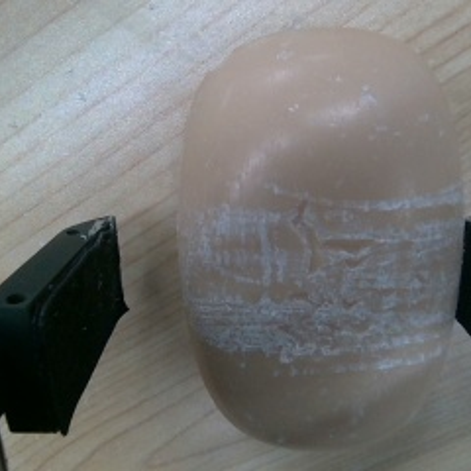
<question>What would the soap bar seen at (320,216) measure tip to tip?</question>
<answer>7.6cm.</answer>
<question>I'd like to know the width of the soap bar seen at (320,216).</question>
<answer>5.0cm.</answer>
<question>Tell me the distance between the camera and the soap bar seen at (320,216).</question>
<answer>6.8cm.</answer>
